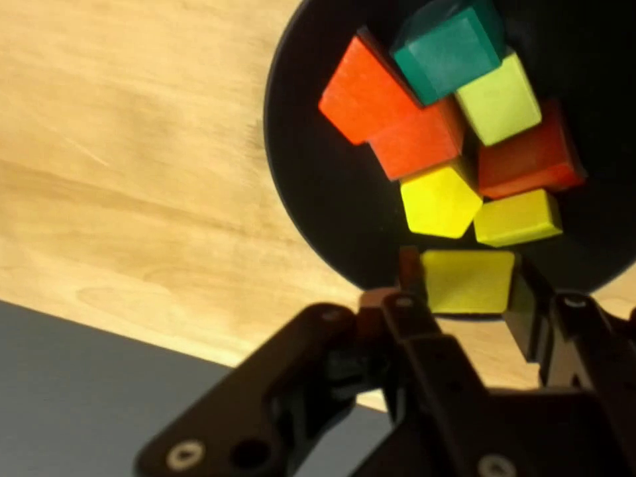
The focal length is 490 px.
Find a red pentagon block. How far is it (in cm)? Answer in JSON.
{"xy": [367, 96], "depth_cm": 20.5}
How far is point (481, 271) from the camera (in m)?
0.156
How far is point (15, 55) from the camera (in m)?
0.285
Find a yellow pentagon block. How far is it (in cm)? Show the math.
Position in the image: (440, 202)
Edges: (406, 217), (475, 191)
Span in the image = √((475 − 406)² + (217 − 191)²) = 74 px
Actual span ≈ 3.7 cm
Distance = focal length × actual span ÷ span in the image = 490 × 3.7 ÷ 74 = 24.5 cm
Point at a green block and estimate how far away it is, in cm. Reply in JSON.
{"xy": [450, 56], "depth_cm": 19.3}
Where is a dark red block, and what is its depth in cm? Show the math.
Position in the image: (530, 156)
Edges: (478, 172), (571, 141)
Span in the image = √((571 − 478)² + (172 − 141)²) = 98 px
Actual span ≈ 4.3 cm
Distance = focal length × actual span ÷ span in the image = 490 × 4.3 ÷ 98 = 21.5 cm
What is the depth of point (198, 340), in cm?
39.9
